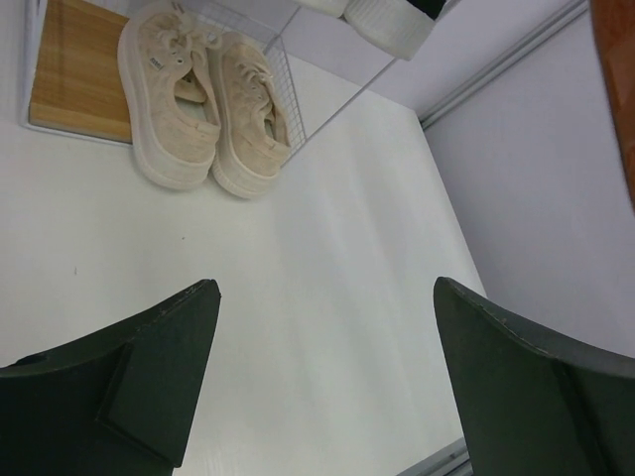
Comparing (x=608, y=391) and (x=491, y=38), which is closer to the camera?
(x=608, y=391)

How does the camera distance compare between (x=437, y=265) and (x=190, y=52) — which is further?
(x=437, y=265)

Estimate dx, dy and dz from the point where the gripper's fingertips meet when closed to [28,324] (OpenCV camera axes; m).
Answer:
(-0.239, 0.051, 0.161)

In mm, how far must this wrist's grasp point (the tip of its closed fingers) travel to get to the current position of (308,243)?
397

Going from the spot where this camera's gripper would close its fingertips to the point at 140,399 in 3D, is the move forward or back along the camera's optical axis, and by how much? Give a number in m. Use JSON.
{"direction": "back", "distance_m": 0.061}

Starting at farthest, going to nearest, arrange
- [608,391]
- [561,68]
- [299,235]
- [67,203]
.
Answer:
1. [561,68]
2. [299,235]
3. [67,203]
4. [608,391]

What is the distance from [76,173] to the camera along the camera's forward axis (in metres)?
0.382

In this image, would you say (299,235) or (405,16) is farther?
(299,235)

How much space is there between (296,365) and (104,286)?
0.222 m

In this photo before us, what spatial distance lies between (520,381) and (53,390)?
8.8 cm

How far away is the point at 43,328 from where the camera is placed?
315 mm

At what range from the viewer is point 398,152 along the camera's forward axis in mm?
830

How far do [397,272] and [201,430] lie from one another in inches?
15.64

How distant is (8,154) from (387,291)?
49.7 centimetres

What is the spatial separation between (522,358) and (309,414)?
0.400m

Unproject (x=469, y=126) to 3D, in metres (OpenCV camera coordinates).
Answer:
(0.355, -0.271, 0.931)

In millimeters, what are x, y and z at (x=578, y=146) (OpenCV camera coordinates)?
(507, -183, 759)

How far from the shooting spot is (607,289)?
28.00 inches

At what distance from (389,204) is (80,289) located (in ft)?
1.708

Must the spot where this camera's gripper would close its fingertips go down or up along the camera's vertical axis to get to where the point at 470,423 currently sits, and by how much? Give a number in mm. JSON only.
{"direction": "down", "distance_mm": 35}

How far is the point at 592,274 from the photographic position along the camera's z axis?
73.0 centimetres

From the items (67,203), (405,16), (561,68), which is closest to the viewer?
(405,16)

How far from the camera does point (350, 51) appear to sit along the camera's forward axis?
747 millimetres

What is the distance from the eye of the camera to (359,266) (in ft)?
1.955

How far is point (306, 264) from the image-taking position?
528 mm

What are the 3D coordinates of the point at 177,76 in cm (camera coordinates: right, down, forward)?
(-14.8, -16.5, 39.2)

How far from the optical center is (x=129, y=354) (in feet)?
0.273
